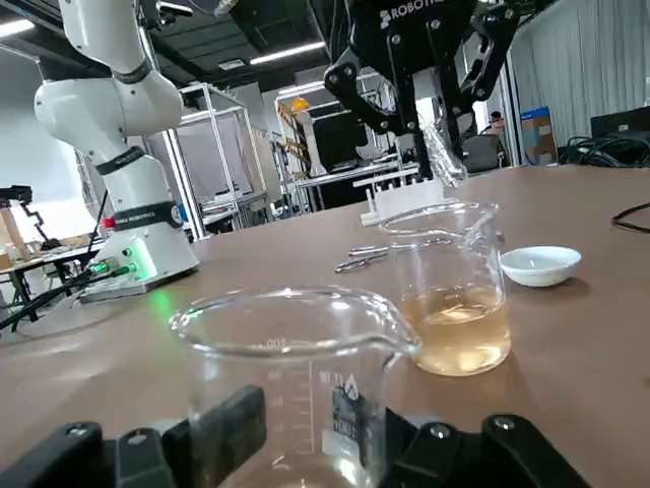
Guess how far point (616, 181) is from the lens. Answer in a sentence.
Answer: The scene depth at point (616, 181) is 72.2 centimetres.
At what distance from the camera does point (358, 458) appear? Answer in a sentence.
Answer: The image puts point (358, 458) at a depth of 8.4 centimetres.
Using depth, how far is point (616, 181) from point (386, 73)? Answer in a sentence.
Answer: Measured point to point, point (616, 181) and point (386, 73) are 66.4 centimetres apart.
